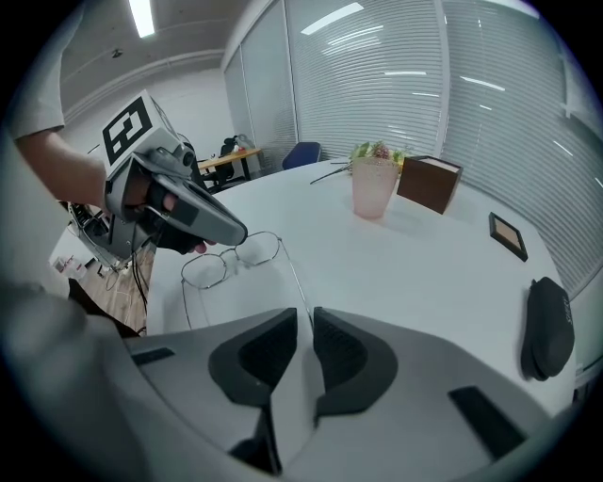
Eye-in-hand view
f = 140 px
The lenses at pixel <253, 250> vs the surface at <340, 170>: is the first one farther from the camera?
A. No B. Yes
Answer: A
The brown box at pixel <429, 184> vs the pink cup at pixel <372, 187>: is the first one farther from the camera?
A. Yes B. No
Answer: A
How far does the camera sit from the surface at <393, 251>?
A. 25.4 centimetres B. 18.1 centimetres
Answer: B
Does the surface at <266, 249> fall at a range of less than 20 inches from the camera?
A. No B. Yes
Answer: B
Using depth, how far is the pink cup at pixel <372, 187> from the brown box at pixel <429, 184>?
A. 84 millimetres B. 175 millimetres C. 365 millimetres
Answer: B
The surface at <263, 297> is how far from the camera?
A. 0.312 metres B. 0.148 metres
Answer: B
